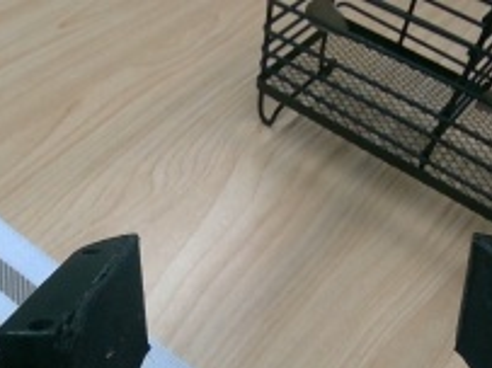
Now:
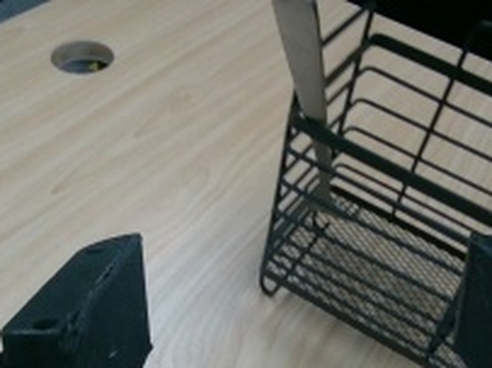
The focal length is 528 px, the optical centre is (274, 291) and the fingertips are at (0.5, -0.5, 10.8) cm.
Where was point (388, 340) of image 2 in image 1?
[400, 159]
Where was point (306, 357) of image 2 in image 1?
[300, 179]
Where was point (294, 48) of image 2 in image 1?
out of view
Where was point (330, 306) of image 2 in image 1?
[339, 126]
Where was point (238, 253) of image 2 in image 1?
[240, 88]
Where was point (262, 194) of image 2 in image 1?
[259, 38]
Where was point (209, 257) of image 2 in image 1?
[211, 89]
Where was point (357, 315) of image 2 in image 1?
[367, 135]
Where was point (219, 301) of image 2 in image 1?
[216, 126]
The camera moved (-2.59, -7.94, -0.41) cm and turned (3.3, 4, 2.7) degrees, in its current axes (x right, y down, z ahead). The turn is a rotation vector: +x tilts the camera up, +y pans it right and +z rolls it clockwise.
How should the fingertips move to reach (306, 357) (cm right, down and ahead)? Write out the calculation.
In image 1: (300, 179)
Lens distortion: small
Corrected for the turn = (300, 179) rotated by (-3.3, -4, -2.7) degrees = (259, 210)
Shift in y = 210 − 357 = -147 px
Pixels from centre = 210 − 291 = -81 px
Depth = (focal length × move down − pixels from centre × move ahead) / shift = (528 × (-7.94) − (-81) × (-0.41)) / (-147) = (-4192.32 − 33.21) / (-147) = -4225.53 / (-147) = 28.7 cm
Right of the camera = (x − centre x) × depth / focal length = (306 − 274) × 28.7 / 528 = 1.7 cm
Down from the camera = (y − centre y) × depth / focal length = (357 − 291) × 28.7 / 528 = 3.6 cm
From the fingertips = (right, down, depth) − fingertips = (1.7, 3.6, 28.7) − (0.5, -0.5, 10.8) = (1.2, 4.1, 17.9) cm
Would closing now pinch that exact spot? no
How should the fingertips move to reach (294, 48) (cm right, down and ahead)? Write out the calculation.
In image 1: out of view, so can't triangulate
Depth ≈ 16.9 cm
Right of the camera = (x − centre x) × depth / focal length = (294 − 274) × 16.9 / 528 = 0.6 cm
Down from the camera = (y − centre y) × depth / focal length = (48 − 291) × 16.9 / 528 = -7.8 cm
From the fingertips = (right, down, depth) − fingertips = (0.6, -7.8, 16.9) − (0.5, -0.5, 10.8) = (0.1, -7.3, 6.1) cm
Would closing now pinch that exact spot? no
